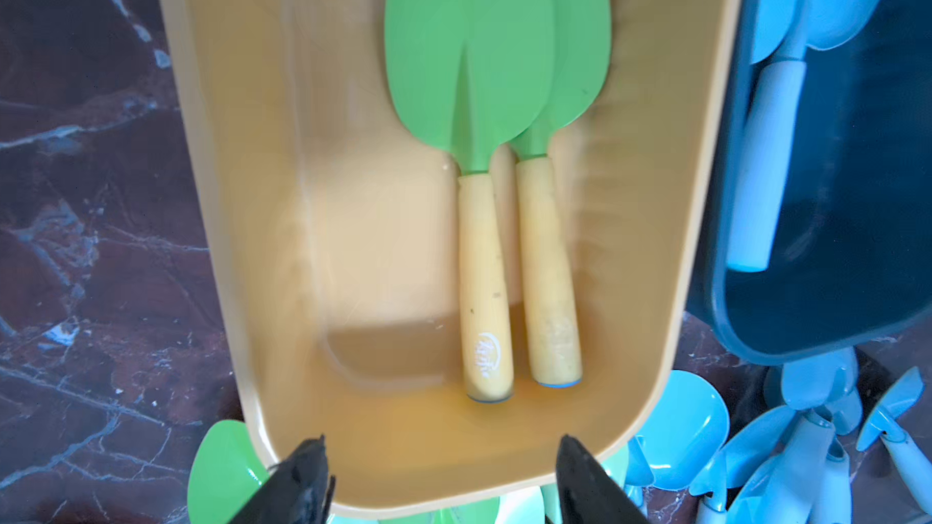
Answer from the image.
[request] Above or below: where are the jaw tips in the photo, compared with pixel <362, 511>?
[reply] In the photo, the jaw tips are above pixel <362, 511>.
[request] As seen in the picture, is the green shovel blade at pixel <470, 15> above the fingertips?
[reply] Yes.
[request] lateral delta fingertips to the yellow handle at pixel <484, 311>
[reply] Roughly 0.8 in to the right.
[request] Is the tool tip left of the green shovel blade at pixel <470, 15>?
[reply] Yes
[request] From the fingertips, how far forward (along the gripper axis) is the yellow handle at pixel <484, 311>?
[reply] Looks like 2.6 in.
